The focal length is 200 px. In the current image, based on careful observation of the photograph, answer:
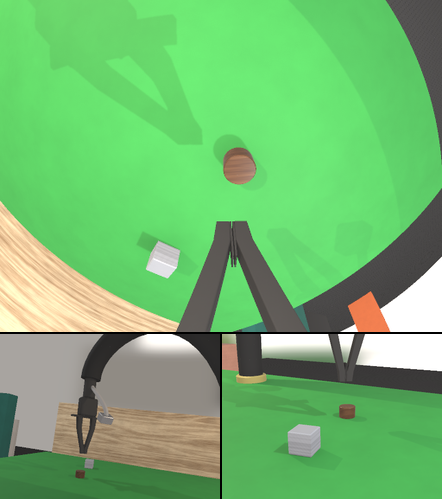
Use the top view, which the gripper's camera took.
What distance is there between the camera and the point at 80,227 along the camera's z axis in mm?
248

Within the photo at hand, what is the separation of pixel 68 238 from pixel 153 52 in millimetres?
334

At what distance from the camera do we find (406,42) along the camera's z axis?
0.13 meters

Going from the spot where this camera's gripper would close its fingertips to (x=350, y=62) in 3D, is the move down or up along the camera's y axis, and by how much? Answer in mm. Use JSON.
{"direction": "up", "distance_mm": 154}

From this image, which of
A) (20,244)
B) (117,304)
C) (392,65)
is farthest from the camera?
(117,304)

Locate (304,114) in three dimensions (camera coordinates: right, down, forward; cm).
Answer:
(8.3, -5.1, 18.1)

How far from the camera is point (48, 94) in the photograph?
0.16 meters

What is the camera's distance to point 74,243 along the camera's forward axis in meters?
0.27

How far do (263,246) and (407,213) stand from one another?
0.982 ft

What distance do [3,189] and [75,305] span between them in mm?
313

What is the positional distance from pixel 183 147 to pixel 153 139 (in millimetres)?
31

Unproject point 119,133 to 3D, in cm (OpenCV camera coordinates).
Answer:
(-10.7, -3.4, 18.8)

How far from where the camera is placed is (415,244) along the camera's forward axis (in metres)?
1.30

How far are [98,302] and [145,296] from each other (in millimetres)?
179

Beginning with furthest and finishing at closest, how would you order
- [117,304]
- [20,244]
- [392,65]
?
[117,304] > [20,244] > [392,65]

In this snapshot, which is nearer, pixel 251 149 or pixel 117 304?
pixel 251 149

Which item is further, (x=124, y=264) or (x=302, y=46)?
(x=124, y=264)

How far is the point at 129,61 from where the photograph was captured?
0.516 feet

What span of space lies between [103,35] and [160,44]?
2.61 inches

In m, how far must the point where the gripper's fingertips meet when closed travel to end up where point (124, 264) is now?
0.25

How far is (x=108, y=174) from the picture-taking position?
0.21m

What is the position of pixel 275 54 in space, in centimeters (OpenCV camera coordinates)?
(5.0, -10.2, 15.7)

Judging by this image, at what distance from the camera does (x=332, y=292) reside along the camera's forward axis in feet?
4.86

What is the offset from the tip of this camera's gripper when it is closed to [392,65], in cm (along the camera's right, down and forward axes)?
(19.6, -16.6, 0.6)

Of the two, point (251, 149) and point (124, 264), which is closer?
point (251, 149)

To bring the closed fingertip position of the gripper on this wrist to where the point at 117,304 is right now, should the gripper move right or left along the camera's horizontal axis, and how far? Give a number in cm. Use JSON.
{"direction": "left", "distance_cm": 28.7}

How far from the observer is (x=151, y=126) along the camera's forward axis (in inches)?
7.31
